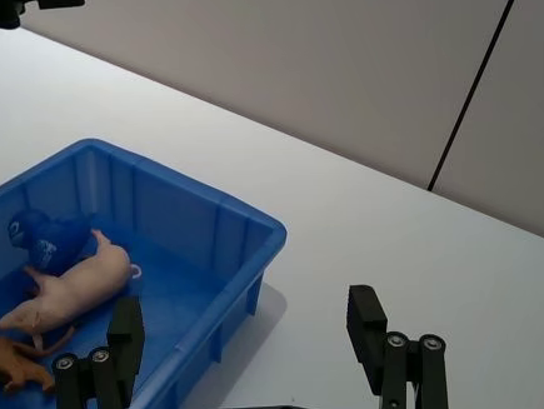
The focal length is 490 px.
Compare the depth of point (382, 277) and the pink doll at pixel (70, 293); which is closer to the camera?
pink doll at pixel (70, 293)

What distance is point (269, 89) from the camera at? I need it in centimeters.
55.7

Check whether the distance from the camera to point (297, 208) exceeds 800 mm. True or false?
false

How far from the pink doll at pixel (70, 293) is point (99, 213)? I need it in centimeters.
10.4

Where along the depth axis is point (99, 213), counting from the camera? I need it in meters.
0.402

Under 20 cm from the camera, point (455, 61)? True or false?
false

